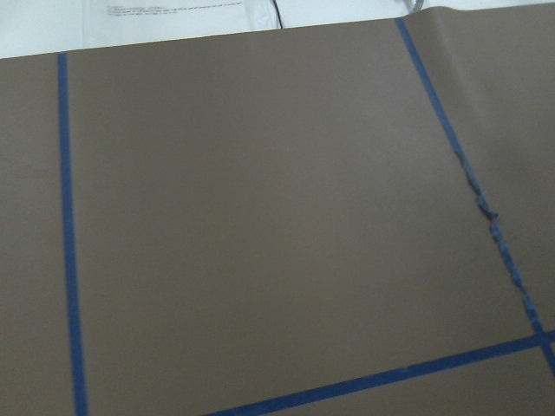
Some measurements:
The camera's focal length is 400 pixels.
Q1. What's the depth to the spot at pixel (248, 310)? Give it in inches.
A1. About 13.8 inches.

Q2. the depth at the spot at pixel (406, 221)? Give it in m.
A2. About 0.393 meters.

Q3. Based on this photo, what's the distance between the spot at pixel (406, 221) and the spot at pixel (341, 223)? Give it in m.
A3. About 0.064 meters.

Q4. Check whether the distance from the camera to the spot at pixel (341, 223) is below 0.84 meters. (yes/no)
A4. Yes.

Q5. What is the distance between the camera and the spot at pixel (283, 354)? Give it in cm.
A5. About 33.6 centimeters.

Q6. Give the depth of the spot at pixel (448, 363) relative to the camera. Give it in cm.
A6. About 33.9 centimeters.

